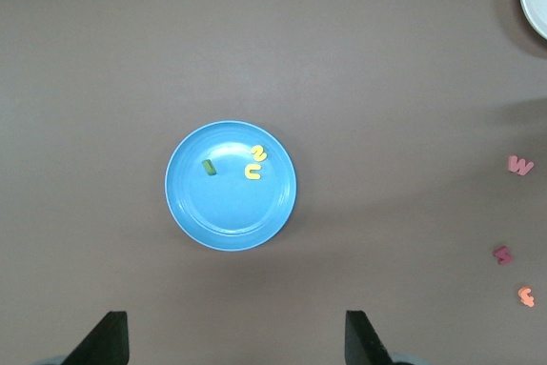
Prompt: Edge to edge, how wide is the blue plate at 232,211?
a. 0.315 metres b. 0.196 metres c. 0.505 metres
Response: b

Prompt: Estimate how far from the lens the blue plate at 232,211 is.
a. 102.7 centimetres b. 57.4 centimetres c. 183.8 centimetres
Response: b

